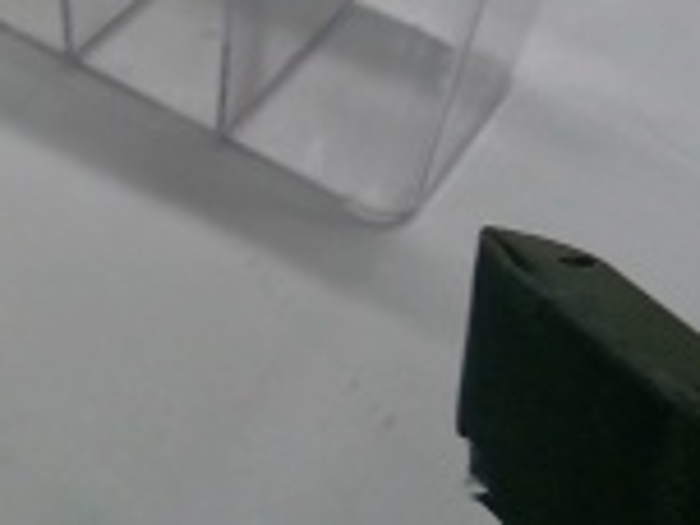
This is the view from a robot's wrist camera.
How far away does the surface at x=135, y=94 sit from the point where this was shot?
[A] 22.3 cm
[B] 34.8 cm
[A]
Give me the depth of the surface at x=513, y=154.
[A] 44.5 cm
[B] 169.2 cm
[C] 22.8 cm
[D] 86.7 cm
[C]
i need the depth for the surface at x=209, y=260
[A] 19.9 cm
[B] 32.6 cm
[A]
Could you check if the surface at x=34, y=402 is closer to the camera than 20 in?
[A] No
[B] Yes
[B]
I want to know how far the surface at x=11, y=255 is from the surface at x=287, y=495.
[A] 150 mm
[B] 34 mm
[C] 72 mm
[C]
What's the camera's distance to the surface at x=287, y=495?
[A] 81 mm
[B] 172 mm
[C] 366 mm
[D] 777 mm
[B]
